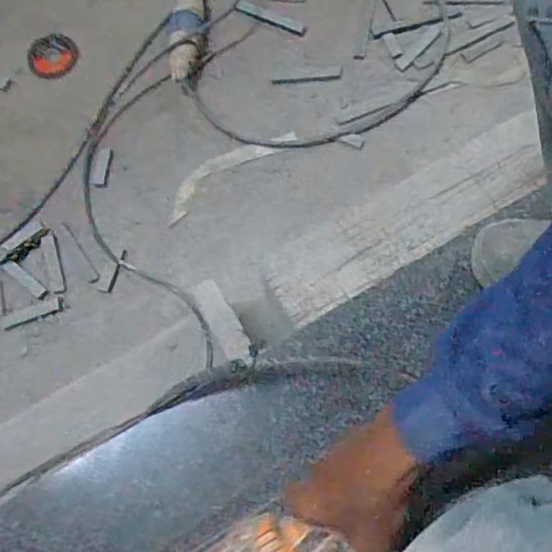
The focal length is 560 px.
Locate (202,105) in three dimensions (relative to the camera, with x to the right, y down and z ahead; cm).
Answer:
(-11.3, -26.1, 85.2)

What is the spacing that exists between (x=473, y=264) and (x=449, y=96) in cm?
36.9

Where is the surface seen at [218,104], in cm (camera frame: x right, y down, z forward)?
(-8.8, -26.2, 84.9)

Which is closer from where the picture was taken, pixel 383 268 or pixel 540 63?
pixel 540 63

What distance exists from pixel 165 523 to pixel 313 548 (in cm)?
19.2

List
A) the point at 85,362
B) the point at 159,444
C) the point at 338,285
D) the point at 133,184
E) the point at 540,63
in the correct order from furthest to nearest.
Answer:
the point at 133,184 > the point at 85,362 > the point at 338,285 > the point at 159,444 > the point at 540,63

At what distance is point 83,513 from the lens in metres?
0.56

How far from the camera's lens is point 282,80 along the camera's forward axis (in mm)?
861

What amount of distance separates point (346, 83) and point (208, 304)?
0.43 metres

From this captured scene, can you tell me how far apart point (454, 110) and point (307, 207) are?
27.9cm

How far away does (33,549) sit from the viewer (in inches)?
21.73

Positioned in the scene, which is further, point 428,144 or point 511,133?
point 428,144

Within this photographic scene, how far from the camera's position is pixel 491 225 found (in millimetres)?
611

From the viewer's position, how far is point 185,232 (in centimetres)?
80.3

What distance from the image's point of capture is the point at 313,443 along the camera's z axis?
58.0cm

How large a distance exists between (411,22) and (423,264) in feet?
1.54

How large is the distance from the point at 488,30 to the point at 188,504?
820mm

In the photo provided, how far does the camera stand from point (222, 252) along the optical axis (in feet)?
2.60

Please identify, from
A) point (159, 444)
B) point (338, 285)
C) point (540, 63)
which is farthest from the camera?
point (338, 285)

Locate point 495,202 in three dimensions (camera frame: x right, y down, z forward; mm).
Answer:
(265, -88, 673)

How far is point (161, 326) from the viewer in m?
0.76

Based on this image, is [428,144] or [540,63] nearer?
[540,63]

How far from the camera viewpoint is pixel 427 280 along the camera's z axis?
0.62m
